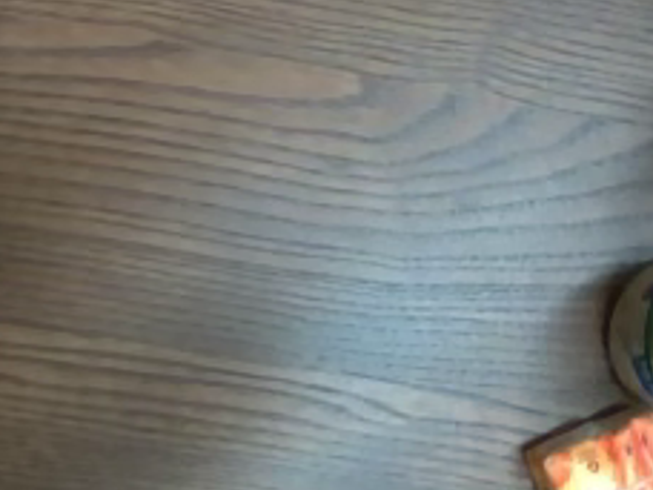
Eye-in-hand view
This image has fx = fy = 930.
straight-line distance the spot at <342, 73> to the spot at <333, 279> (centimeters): 8.4
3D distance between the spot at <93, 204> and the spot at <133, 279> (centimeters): 3.4
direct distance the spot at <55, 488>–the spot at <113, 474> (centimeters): 2.4
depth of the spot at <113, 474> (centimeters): 37.0
